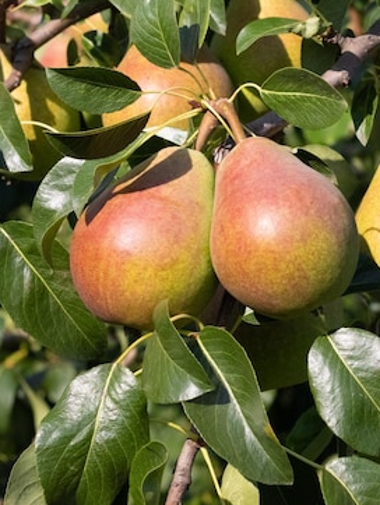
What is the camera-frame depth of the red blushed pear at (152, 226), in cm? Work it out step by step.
Edges: (147, 158), (147, 328)
Real span across the view ≈ 7.7 cm
Span in pixels = 328 − 158 = 170 px
Focal length ≈ 2110 px
Distance from the camera = focal length × real span ÷ span in pixels = 2110 × 7.7 ÷ 170 = 95.6 cm
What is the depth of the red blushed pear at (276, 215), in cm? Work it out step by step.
Edges: (272, 141), (272, 316)
Real span across the view ≈ 7.7 cm
Span in pixels = 316 − 141 = 175 px
Distance from the camera = focal length × real span ÷ span in pixels = 2110 × 7.7 ÷ 175 = 92.8 cm
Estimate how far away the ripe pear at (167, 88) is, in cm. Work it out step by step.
Edges: (116, 70), (228, 75)
Real span across the view ≈ 5.8 cm
Span in pixels = √((228 − 116)² + (75 − 70)²) = 112 px
Distance from the camera = focal length × real span ÷ span in pixels = 2110 × 5.8 ÷ 112 = 109.3 cm
